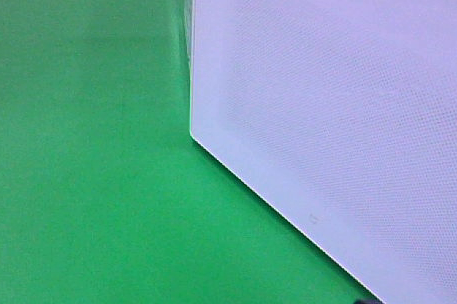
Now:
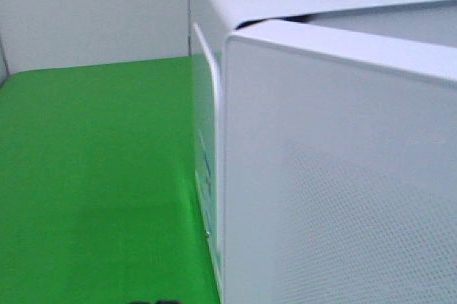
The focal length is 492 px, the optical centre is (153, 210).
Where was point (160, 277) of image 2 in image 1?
[151, 89]
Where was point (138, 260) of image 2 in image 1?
[135, 76]
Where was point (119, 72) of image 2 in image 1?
out of view
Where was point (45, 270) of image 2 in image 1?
[62, 80]
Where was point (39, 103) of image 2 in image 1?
out of view
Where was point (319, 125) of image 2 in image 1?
out of view
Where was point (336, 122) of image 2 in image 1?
out of view
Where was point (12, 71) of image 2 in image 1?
out of view
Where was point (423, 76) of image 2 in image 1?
out of view
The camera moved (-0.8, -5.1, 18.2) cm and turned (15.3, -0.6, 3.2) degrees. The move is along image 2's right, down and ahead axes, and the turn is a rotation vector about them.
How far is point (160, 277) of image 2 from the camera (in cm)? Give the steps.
Same point in image 1: (151, 89)
Lens distortion: small
Corrected for the turn = (151, 89) rotated by (-15.3, 0.6, -3.2) degrees = (153, 223)
Disparity in y = 223 - 277 = -54 px
Pixels from centre = 223 - 210 = 13 px
Depth = (focal length · move down - pixels from centre · move ahead) / disparity = (492 · (-5.1) - 13 · 18.2) / (-54) = (-2509.2 - 236.6) / (-54) = -2745.8 / (-54) = 50.8 cm
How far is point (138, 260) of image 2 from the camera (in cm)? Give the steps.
Same point in image 1: (135, 76)
Lens distortion: small
Corrected for the turn = (135, 76) rotated by (-15.3, 0.6, -3.2) degrees = (137, 212)
Disparity in y = 212 - 260 = -48 px
Pixels from centre = 212 - 210 = 2 px
Depth = (focal length · move down - pixels from centre · move ahead) / disparity = (492 · (-5.1) - 2 · 18.2) / (-48) = (-2509.2 - 36.4) / (-48) = -2545.6 / (-48) = 53.0 cm
